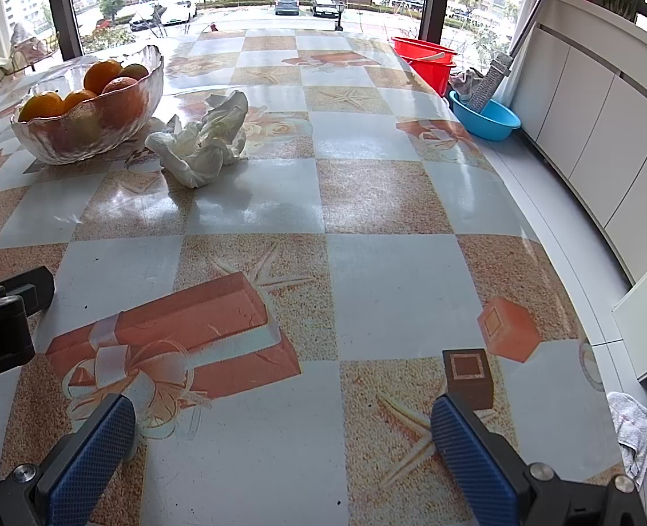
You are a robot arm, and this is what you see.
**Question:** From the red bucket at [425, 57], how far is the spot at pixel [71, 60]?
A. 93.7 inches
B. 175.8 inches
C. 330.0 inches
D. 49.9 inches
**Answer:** D.

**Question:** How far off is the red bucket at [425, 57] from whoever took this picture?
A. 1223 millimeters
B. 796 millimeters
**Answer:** A.

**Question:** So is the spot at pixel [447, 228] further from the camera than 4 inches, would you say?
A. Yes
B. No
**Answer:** A.

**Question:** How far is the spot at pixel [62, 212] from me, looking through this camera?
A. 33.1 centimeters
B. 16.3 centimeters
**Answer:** B.

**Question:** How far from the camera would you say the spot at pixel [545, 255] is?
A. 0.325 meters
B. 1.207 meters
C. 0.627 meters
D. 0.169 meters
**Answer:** D.

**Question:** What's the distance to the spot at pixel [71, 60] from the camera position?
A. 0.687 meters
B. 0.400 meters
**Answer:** B.

